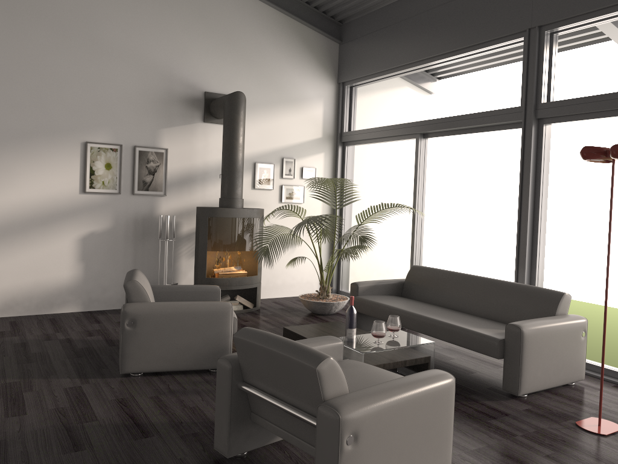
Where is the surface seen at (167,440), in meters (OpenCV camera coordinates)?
(-0.79, 1.28, 2.99)

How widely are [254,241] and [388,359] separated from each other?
2.93 metres

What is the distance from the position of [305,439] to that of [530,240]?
3.40 m

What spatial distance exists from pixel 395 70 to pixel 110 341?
4.54 meters

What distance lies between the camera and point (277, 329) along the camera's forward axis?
5617 mm

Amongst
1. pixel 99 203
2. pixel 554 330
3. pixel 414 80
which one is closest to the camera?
pixel 554 330

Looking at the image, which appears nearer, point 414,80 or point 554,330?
point 554,330

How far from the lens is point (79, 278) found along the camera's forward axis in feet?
19.9

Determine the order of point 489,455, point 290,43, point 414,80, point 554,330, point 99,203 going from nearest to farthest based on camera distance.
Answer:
1. point 489,455
2. point 554,330
3. point 99,203
4. point 290,43
5. point 414,80

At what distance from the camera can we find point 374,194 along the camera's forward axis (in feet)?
26.9

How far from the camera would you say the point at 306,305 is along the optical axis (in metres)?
6.37

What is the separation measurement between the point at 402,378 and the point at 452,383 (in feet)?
0.98

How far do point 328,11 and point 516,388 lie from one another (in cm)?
560

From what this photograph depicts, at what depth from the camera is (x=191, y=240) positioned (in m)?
6.72

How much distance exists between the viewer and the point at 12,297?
18.7ft

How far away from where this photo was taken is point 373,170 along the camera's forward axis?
818 cm

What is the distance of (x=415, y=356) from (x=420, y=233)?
107 inches

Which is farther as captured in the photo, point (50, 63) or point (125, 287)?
point (50, 63)

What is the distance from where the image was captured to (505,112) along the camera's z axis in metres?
5.30

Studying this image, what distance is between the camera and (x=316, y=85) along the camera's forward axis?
24.9 ft

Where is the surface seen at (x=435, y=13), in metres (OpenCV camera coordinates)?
(1.44, -2.25, 6.10)

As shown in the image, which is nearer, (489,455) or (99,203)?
(489,455)

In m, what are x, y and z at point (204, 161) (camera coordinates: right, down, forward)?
(-1.32, -0.63, 6.77)
